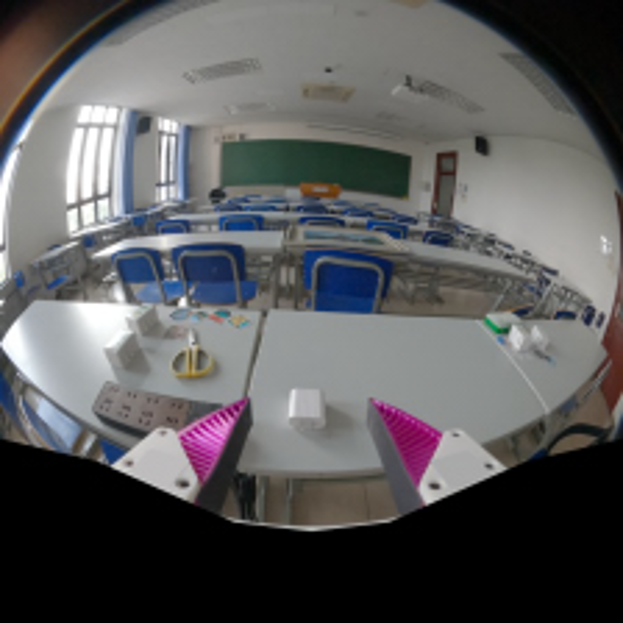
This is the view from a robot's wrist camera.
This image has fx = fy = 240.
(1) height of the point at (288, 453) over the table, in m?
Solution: 0.00 m
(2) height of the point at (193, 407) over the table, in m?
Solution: 0.03 m
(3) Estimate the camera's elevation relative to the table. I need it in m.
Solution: 0.30 m
